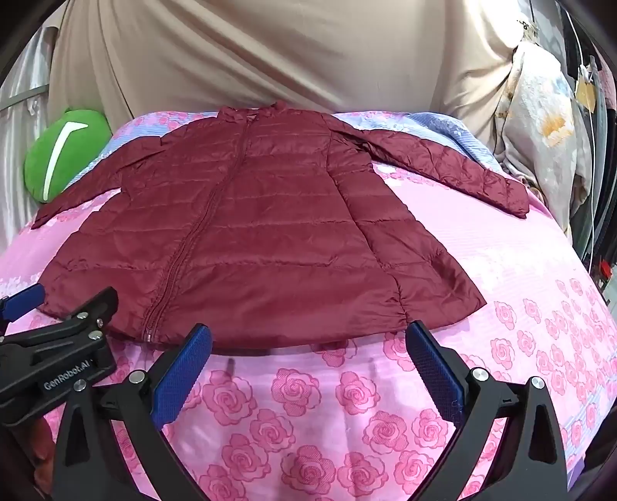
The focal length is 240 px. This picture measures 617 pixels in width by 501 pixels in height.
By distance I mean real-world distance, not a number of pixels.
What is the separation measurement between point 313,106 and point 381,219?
21.94 inches

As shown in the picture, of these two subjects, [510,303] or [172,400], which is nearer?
[172,400]

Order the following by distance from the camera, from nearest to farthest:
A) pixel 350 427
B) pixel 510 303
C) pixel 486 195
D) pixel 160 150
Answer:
pixel 350 427, pixel 510 303, pixel 486 195, pixel 160 150

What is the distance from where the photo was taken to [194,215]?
0.817 feet

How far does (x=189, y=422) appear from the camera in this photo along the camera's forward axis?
5.05 inches

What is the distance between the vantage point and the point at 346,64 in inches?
19.06

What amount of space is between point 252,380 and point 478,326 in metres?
0.206

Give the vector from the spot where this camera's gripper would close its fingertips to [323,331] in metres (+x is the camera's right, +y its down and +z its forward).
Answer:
(0.008, 0.003, 0.011)

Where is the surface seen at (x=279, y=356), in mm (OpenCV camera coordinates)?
(-21, 69, 170)

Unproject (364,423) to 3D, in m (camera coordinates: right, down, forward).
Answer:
(0.037, 0.106, 0.133)

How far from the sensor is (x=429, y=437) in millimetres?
118

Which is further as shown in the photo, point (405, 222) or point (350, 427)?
point (405, 222)

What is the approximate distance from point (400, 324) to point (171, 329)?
14.8cm

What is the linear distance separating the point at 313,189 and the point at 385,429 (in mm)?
254

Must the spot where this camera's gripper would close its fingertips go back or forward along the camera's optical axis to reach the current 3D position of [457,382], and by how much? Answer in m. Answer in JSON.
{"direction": "back", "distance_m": 0.065}

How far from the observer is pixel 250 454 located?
0.117 m

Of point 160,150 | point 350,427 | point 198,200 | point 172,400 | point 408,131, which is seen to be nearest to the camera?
point 172,400

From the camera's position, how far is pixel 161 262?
18.8 cm

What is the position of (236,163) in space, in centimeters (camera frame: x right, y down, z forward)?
(-12.7, -17.7, 39.0)

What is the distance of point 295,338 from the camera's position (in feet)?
0.455

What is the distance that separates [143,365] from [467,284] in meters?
0.254

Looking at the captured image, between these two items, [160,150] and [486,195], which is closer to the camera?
[486,195]

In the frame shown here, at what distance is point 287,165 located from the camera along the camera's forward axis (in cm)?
35.5

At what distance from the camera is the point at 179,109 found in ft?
1.771

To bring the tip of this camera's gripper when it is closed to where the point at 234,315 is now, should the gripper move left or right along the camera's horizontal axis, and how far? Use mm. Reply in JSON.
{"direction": "left", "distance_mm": 48}

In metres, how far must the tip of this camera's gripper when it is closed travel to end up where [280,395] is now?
0.061

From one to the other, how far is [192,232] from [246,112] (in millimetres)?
500
